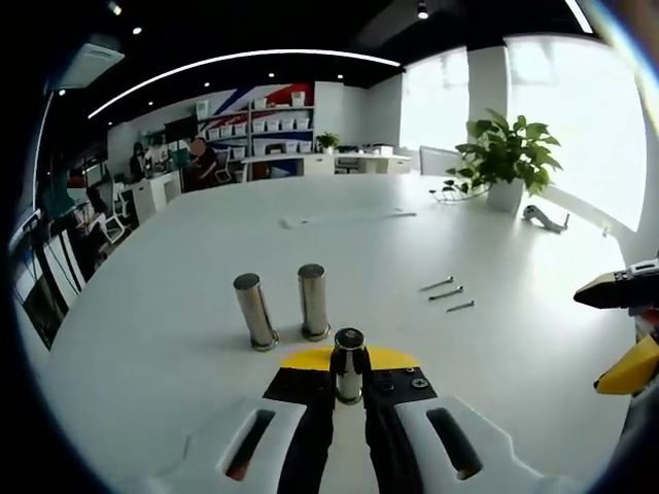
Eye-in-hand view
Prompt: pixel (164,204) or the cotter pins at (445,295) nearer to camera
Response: the cotter pins at (445,295)

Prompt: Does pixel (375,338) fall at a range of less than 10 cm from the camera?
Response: no

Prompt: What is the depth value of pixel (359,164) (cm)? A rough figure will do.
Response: 364 cm

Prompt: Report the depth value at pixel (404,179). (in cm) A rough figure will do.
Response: 98 cm

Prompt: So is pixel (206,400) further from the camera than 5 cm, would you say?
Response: yes

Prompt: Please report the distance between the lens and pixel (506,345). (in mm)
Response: 155 mm

